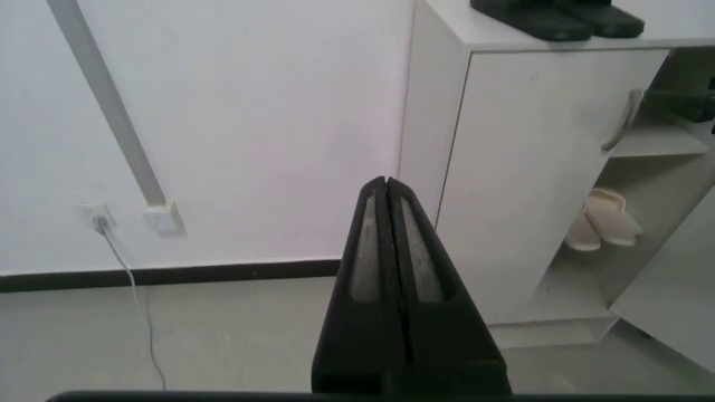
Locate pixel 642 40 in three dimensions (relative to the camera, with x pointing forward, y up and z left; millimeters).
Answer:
(464, 217, -382)

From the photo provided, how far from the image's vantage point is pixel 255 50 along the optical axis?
0.721m

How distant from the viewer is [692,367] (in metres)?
1.032

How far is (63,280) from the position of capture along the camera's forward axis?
106.3 cm

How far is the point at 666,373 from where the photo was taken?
1021mm

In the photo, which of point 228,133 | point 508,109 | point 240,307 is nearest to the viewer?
point 508,109

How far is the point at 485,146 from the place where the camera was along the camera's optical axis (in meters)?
0.545

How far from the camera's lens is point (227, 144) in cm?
84.3

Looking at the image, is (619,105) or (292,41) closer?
(619,105)

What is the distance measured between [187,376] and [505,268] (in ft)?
2.790

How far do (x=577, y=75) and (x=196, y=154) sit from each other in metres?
0.770

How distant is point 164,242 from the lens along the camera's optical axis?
1016 mm

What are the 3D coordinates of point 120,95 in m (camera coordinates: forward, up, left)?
(0.749, 0.231, 0.485)

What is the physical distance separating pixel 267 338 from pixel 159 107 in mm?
664

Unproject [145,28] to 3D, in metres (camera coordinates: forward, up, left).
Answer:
(0.677, 0.335, 0.390)

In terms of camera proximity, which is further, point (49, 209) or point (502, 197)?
point (49, 209)

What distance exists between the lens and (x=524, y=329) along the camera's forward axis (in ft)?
3.456

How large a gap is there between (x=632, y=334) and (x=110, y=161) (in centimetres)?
153.2

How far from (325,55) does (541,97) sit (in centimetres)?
42.9

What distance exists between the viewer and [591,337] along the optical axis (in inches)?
42.41

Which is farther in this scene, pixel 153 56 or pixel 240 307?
pixel 240 307

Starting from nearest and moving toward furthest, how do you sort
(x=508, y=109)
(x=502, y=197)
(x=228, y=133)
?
(x=508, y=109), (x=502, y=197), (x=228, y=133)

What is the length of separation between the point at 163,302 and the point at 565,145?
3.644 ft
